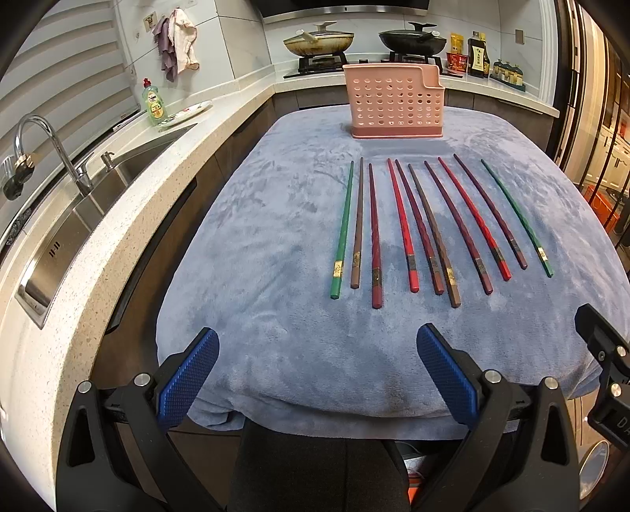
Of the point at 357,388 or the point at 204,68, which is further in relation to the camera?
the point at 204,68

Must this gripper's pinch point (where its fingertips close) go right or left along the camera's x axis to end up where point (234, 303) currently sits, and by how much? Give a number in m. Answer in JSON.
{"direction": "left", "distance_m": 0.081}

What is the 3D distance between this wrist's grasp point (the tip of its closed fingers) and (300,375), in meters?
0.076

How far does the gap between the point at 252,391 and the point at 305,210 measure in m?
0.216

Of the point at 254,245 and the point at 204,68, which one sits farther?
the point at 204,68

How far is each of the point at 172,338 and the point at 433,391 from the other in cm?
25.1

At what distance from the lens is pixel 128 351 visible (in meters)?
0.230

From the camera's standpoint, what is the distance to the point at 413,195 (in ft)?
0.950

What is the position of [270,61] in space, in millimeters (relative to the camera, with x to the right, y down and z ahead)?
(-265, -1144, 1074)

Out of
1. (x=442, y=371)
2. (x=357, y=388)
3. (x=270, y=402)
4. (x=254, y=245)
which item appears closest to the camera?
(x=442, y=371)

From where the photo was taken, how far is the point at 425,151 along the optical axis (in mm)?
360

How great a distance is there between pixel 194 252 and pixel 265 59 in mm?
1291

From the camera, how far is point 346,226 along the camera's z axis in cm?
27.1

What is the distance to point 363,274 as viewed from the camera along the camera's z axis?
228 mm

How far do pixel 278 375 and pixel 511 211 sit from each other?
338mm

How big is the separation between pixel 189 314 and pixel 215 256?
0.080 metres

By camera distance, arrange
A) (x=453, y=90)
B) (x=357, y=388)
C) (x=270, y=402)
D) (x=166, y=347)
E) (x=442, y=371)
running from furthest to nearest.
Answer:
(x=453, y=90), (x=166, y=347), (x=270, y=402), (x=357, y=388), (x=442, y=371)

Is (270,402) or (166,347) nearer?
(270,402)

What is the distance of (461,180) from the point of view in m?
0.295

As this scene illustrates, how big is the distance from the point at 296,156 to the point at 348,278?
0.905 feet

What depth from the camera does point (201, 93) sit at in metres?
0.747

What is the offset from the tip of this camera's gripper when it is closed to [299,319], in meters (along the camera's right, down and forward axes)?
(-0.014, 0.021, 0.078)

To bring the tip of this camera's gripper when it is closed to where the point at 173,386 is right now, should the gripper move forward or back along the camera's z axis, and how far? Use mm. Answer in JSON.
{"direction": "back", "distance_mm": 66}

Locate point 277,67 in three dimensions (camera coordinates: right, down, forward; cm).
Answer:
(-22.5, -111.2, 109.9)

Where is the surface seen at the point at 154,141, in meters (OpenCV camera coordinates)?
(-0.471, -0.336, 0.538)

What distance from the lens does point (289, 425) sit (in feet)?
0.630

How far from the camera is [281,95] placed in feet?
2.540
